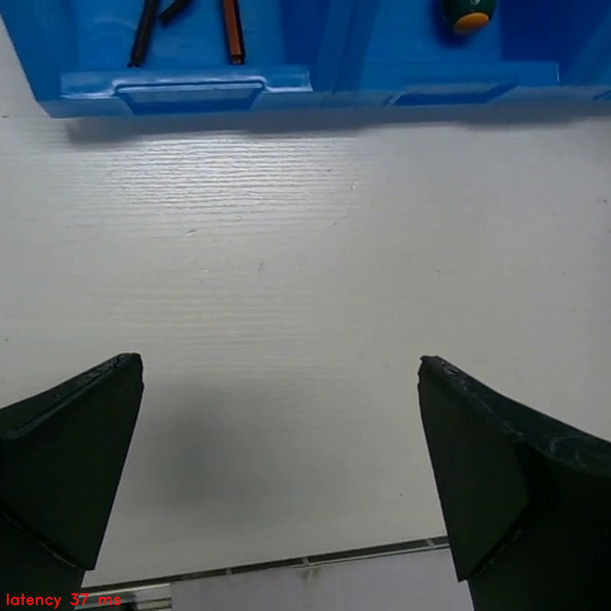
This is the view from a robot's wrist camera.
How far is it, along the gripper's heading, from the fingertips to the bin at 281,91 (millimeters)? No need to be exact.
176 mm

